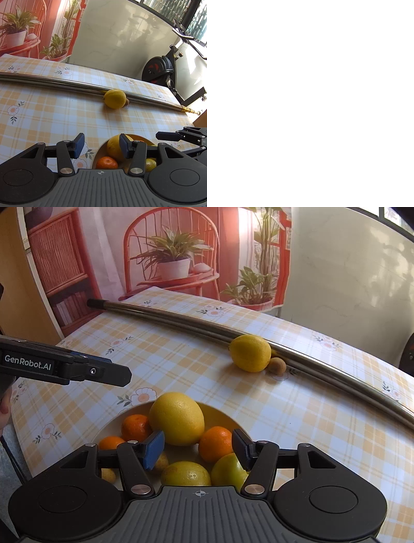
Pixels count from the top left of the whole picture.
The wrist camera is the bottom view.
Comparing the spot at pixel <311, 454> and the bowl at <219, 413>, the smaller distance from the camera belongs to the spot at pixel <311, 454>.
Measured in 3D, the distance from the spot at pixel <211, 232> to the bowl at <219, 413> is 0.79 metres.
The spot at pixel <313, 317> sits 1.12 metres from the camera.
Along the camera's viewing axis, the large yellow citrus at <177, 418> is 0.19 metres out.
Measured from the camera, the closer of the loose lemon at <249, 353> and the spot at pixel <211, 232> is the loose lemon at <249, 353>.
Looking at the small brown fruit at <276, 365> and the spot at pixel <132, 363>, the one further back is the spot at pixel <132, 363>.
From where the picture was taken, the spot at pixel <280, 402> is about 0.25 metres away.
